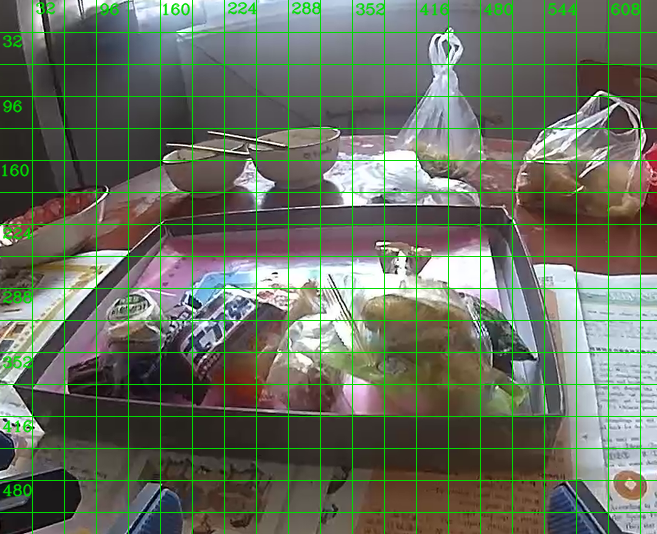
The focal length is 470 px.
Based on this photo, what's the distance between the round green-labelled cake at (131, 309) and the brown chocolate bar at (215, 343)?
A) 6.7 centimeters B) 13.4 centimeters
A)

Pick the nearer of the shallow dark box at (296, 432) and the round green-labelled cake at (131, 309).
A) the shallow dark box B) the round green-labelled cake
A)

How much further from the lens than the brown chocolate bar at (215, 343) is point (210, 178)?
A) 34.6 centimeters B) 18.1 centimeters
A)

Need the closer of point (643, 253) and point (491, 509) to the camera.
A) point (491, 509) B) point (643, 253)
A)

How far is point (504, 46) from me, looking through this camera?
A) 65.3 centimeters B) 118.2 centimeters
B)

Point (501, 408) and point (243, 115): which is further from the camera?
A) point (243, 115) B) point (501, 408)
A)

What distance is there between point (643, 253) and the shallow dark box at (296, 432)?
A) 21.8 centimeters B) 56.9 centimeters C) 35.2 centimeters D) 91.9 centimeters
C)

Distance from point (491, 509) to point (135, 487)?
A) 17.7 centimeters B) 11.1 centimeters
A)

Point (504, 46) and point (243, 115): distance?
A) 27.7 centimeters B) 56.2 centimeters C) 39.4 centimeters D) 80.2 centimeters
D)

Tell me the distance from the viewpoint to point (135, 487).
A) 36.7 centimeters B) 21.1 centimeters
B)

